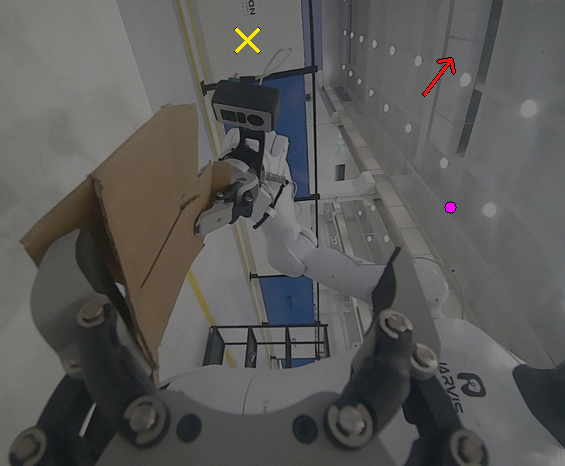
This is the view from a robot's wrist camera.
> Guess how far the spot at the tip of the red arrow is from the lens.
Somewhere near 4.58 meters.
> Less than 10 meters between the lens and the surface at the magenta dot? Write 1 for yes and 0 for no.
1
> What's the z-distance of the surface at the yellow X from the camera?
It's roughly 2.51 meters from the lens.
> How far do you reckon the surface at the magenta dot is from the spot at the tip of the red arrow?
The distance is about 2.44 meters.
